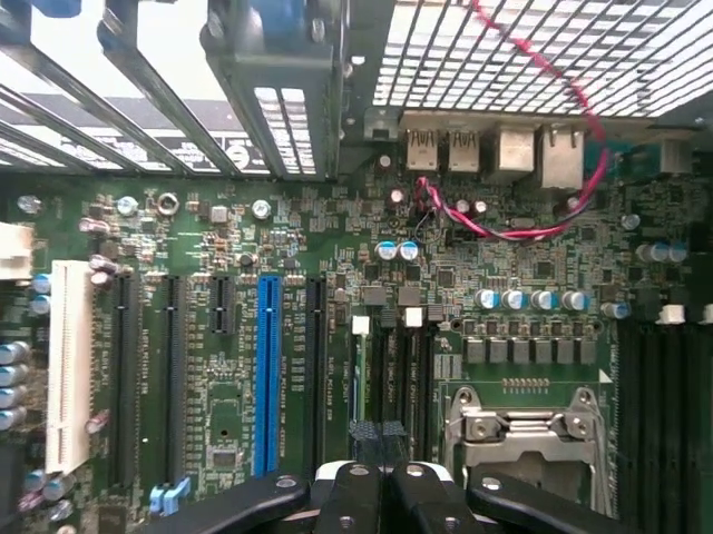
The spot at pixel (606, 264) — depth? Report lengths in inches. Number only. 8.1
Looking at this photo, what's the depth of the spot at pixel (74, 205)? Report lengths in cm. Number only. 19.2
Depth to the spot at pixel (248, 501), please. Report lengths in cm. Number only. 8.2
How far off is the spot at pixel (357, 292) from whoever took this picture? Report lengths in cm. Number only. 19.8
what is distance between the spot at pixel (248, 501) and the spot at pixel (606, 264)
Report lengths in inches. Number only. 7.5
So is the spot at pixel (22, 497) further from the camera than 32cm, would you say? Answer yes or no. no
